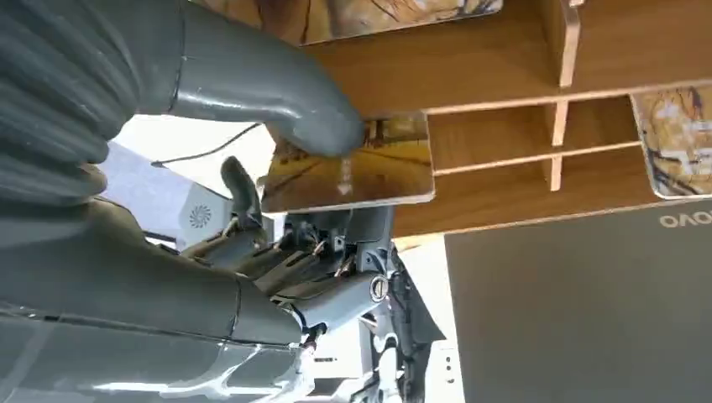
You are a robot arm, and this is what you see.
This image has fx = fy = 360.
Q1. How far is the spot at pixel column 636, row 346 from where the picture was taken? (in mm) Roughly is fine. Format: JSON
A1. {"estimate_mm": 229}

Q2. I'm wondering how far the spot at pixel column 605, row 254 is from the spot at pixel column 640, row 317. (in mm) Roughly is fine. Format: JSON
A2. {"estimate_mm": 47}

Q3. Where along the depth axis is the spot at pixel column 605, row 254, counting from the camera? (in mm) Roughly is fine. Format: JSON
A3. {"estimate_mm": 264}

